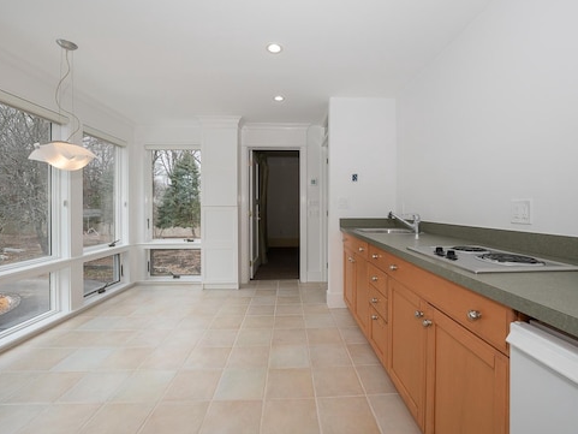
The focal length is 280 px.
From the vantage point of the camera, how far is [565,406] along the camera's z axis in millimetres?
595

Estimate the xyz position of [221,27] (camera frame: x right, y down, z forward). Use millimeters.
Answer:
(-449, -1290, 1865)

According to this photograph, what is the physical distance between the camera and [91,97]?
10.3ft

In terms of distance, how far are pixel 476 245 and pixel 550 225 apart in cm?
39

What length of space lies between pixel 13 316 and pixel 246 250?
98.4 inches

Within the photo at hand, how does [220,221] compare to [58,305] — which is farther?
[220,221]

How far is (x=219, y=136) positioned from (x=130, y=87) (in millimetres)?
1176

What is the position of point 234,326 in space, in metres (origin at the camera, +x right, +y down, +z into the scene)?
(-0.51, 1.04, 2.70)

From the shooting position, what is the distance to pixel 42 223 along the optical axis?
109 inches

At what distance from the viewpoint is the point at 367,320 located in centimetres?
216

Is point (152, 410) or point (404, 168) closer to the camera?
point (152, 410)

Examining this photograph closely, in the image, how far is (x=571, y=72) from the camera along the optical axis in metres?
1.13

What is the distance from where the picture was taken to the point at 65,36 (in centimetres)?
202

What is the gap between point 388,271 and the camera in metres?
1.68

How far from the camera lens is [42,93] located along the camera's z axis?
8.55 ft

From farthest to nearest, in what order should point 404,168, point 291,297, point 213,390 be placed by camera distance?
1. point 291,297
2. point 404,168
3. point 213,390

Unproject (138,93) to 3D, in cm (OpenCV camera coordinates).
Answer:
(-161, -134, 302)

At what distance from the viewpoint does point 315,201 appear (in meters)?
4.14

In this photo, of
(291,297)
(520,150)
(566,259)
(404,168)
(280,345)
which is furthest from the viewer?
(291,297)

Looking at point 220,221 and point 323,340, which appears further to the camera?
point 220,221

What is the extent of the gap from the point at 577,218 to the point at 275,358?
196 centimetres

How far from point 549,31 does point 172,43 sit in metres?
2.30

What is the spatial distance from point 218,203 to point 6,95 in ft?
7.16
